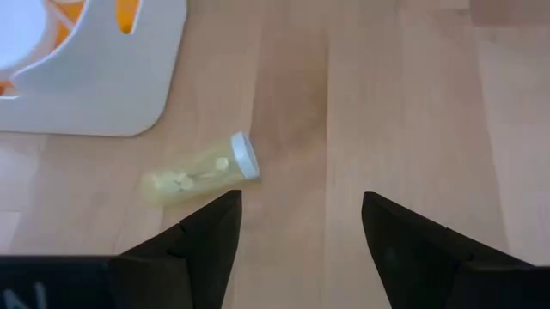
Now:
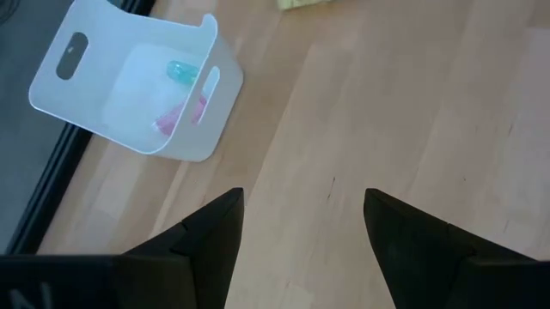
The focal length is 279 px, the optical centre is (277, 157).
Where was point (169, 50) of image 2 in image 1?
out of view
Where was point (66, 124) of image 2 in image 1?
out of view
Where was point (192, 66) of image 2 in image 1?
out of view
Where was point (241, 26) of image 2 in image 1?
[84, 230]
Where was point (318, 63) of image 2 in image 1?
[261, 294]
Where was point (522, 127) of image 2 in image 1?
out of view
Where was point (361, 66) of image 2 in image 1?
[348, 284]
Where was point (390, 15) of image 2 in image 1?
[364, 166]
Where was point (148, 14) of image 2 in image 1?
out of view
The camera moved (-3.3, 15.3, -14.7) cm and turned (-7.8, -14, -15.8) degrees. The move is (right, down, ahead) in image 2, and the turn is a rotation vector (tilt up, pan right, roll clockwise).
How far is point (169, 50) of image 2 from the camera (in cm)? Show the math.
In image 1: out of view, so can't triangulate
Depth ≈ 34.9 cm
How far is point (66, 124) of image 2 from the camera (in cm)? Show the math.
In image 1: out of view, so can't triangulate
Depth ≈ 35.2 cm
